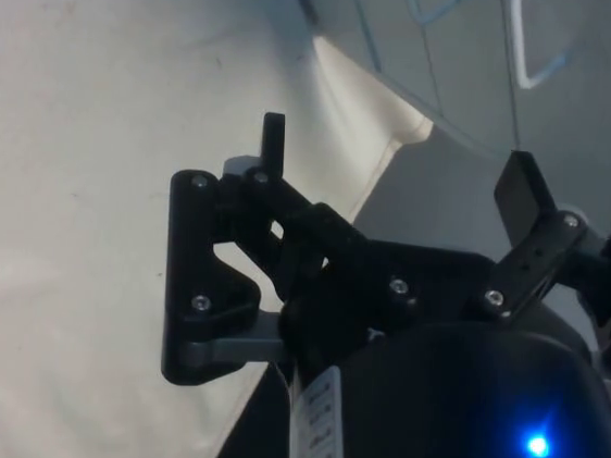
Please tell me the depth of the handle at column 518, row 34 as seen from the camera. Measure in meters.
0.281 meters
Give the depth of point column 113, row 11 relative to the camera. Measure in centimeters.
48.7 centimeters
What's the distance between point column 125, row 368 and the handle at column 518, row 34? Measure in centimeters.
57.8 centimeters
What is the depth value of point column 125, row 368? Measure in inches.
28.5 inches
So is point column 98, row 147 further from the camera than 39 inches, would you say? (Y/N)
N
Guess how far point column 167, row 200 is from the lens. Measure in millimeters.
619 millimeters
